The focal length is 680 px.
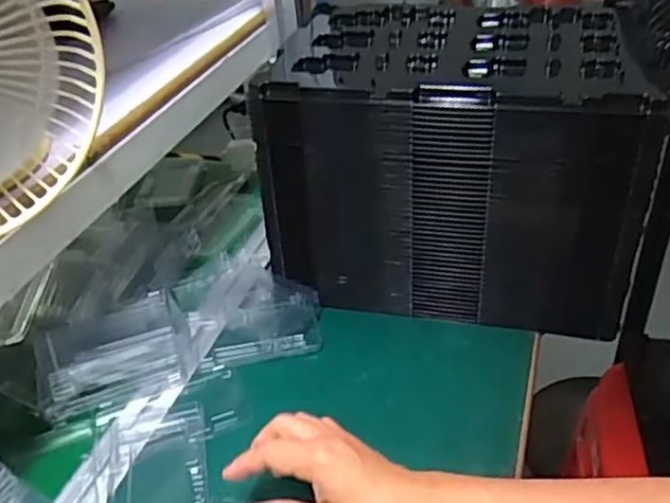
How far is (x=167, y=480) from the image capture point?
52.8 cm

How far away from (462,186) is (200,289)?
0.29m

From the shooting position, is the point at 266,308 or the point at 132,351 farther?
the point at 266,308

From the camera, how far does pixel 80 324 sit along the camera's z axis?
63.7cm

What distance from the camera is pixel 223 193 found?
0.87 meters

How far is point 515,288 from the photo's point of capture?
2.086 ft

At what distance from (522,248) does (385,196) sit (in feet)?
0.43

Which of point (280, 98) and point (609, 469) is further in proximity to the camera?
point (609, 469)

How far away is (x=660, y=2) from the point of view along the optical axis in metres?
0.73

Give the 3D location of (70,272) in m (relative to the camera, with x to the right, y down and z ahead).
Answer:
(-0.269, 0.021, 0.688)

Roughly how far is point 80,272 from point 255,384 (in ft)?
0.72

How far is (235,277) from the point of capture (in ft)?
2.40

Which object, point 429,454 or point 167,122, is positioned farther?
point 167,122

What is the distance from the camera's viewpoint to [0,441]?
560 mm

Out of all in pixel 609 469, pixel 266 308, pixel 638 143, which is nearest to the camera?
pixel 638 143

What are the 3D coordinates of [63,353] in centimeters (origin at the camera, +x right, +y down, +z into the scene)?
(-25.2, 9.5, 62.7)

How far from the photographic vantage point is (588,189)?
0.56 meters

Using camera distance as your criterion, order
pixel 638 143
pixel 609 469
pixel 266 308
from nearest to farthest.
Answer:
pixel 638 143
pixel 266 308
pixel 609 469

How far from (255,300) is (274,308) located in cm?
2.3

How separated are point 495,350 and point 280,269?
0.781ft

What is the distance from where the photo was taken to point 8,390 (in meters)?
0.61

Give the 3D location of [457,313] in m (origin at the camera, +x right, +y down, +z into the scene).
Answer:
(0.118, 0.059, 0.659)

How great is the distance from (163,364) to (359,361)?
180 millimetres
